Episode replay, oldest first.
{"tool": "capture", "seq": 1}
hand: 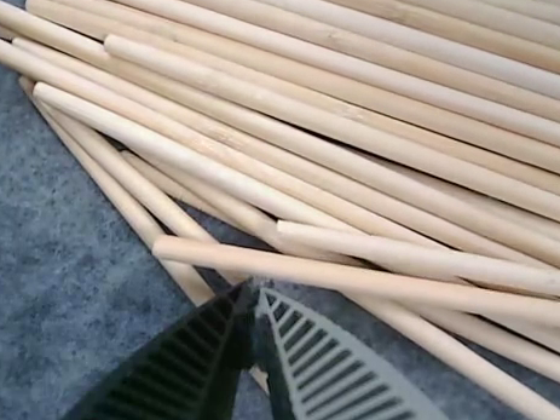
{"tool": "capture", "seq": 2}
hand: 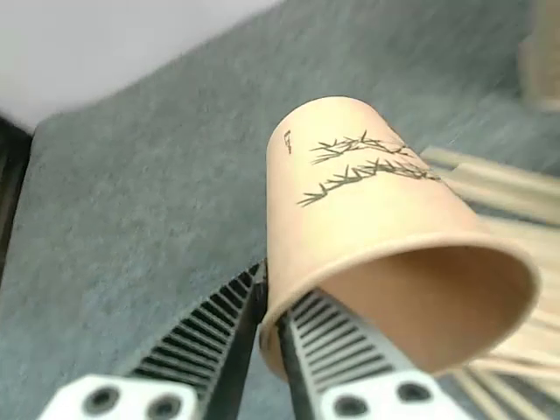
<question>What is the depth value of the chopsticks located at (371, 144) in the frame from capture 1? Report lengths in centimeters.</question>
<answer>around 12.8 centimetres</answer>
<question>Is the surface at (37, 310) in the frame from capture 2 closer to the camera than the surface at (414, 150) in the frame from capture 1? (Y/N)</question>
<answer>N</answer>
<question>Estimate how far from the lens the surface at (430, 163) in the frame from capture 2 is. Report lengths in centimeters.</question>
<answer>around 30.3 centimetres</answer>
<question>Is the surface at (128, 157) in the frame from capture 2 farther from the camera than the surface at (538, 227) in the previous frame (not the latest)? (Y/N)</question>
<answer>Y</answer>
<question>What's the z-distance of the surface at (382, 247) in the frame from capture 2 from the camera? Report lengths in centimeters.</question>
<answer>around 8.9 centimetres</answer>
